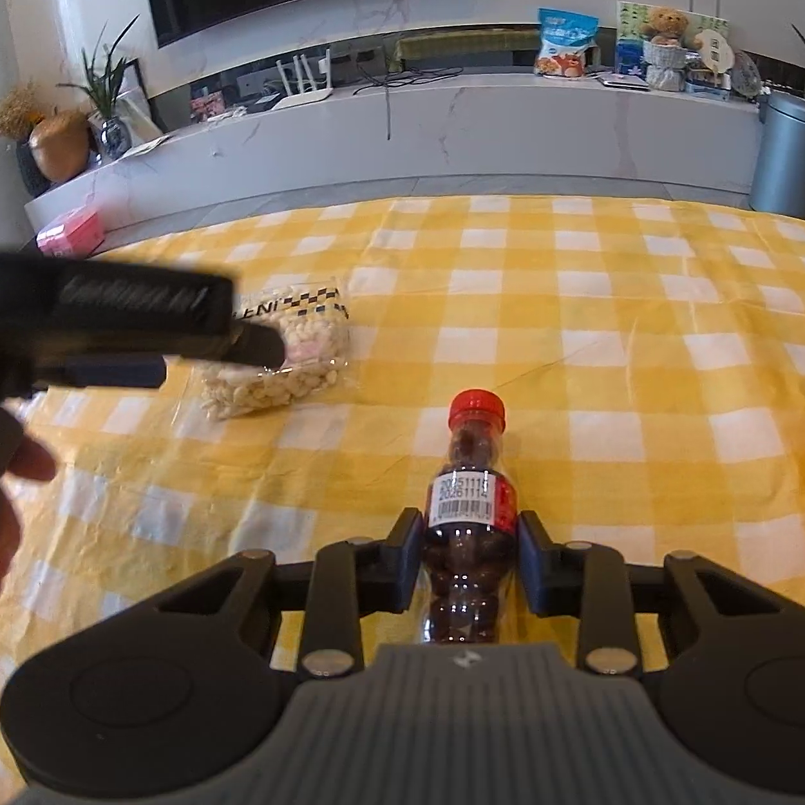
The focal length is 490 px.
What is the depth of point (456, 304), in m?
0.263
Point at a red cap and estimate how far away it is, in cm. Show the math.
Location: (473, 400)
Endpoints: (450, 408), (505, 411)
Span in the image = √((505 − 450)² + (411 − 408)²) = 55 px
Physical span ≈ 1.8 cm
Distance = focal length × physical span ÷ span in the image = 490 × 1.8 ÷ 55 = 16.0 cm
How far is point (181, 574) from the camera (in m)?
0.162
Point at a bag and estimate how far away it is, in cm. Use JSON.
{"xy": [566, 33], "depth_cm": 116.8}
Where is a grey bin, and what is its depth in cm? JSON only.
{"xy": [802, 129], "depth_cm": 93.5}
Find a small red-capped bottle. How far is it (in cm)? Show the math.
Location: (473, 504)
Endpoints: (426, 514), (515, 519)
Span in the image = √((515 − 426)² + (519 − 514)²) = 89 px
Physical span ≈ 2.3 cm
Distance = focal length × physical span ÷ span in the image = 490 × 2.3 ÷ 89 = 12.7 cm
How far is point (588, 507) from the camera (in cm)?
17.4
